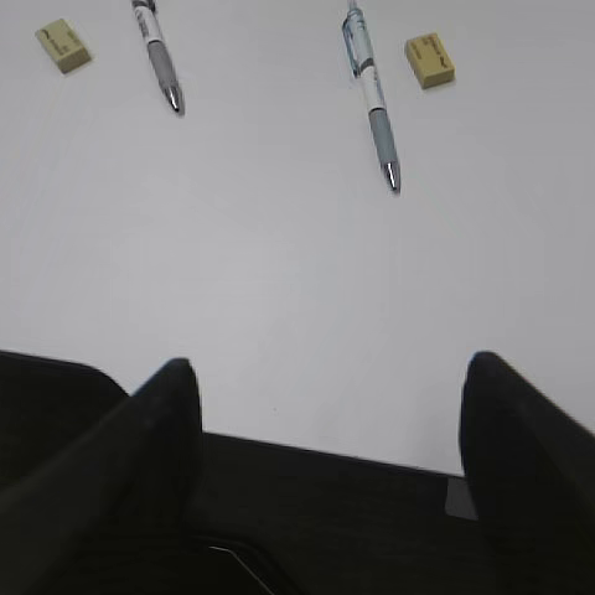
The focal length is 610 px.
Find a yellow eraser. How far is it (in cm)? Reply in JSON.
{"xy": [427, 55], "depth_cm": 38.4}
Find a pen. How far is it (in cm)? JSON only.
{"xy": [355, 30], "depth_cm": 39.7}
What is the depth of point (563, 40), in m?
0.396
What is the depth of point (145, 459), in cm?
8.9
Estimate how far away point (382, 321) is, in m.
0.329
